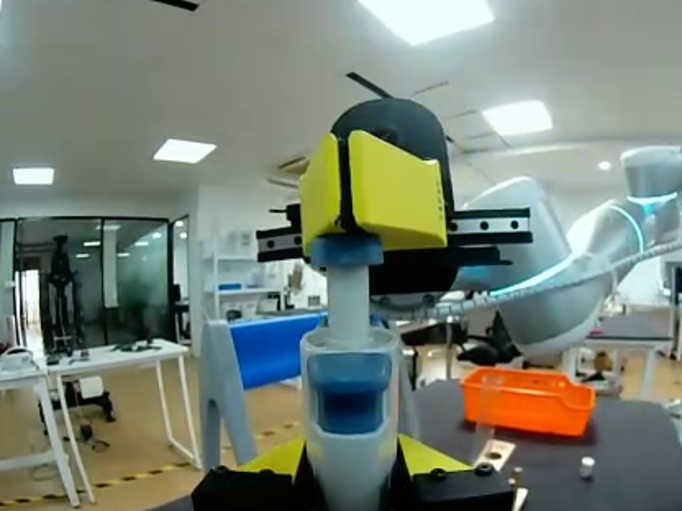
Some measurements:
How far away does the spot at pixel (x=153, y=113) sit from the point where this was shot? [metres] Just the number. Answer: 2.71
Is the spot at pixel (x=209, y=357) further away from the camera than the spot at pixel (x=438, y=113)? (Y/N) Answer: N.
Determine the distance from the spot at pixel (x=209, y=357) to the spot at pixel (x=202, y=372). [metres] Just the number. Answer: 0.03
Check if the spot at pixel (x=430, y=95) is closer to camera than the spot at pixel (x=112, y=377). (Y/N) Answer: Y.
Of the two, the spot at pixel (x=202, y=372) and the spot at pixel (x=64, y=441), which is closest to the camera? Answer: spot at pixel (x=202, y=372)
